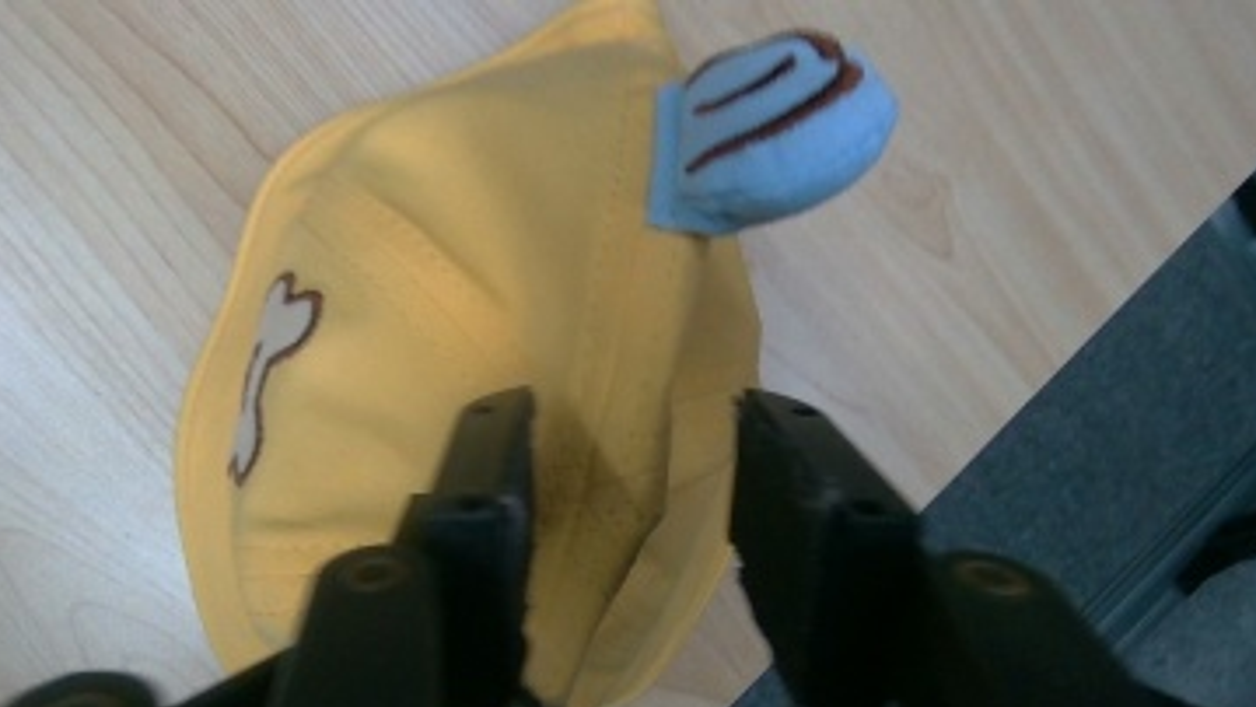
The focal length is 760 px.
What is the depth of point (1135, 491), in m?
1.04
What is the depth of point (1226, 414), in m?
1.06
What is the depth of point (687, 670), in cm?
25.6
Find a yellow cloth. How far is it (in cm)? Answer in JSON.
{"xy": [460, 271], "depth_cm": 13.5}
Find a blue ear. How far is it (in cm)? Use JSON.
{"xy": [774, 127], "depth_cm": 11.2}
